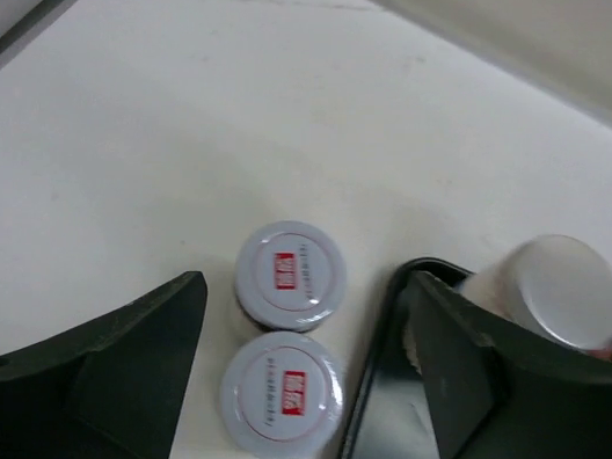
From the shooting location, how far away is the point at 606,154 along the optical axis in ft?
1.538

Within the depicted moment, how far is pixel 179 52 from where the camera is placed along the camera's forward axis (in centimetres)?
40.9

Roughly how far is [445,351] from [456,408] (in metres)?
0.013

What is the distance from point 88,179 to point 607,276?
345 mm

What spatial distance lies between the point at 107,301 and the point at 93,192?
86 mm

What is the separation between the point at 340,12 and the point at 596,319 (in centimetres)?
39.1

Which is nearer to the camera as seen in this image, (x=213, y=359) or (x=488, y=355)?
(x=488, y=355)

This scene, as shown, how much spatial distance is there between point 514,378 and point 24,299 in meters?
0.322

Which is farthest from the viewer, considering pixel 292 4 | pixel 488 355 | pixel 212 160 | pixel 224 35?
pixel 292 4

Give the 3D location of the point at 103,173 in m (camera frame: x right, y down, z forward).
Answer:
(-0.155, -0.043, 0.350)

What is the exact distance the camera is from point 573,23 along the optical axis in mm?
451

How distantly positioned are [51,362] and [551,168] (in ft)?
1.560

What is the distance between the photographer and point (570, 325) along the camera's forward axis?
205mm

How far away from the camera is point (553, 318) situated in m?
0.205

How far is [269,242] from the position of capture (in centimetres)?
25.0

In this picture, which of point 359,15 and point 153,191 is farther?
point 359,15

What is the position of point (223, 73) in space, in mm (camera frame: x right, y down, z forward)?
(-75, -141, 410)

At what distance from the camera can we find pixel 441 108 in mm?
446

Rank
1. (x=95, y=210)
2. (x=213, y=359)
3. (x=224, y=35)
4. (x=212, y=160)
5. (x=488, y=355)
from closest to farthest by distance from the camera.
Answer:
(x=488, y=355), (x=213, y=359), (x=95, y=210), (x=212, y=160), (x=224, y=35)

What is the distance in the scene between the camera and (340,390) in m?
0.228

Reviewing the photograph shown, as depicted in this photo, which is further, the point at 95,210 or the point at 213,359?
the point at 95,210

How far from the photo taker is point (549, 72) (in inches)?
19.83

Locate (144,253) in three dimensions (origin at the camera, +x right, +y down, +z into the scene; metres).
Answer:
(-0.117, 0.017, 0.331)
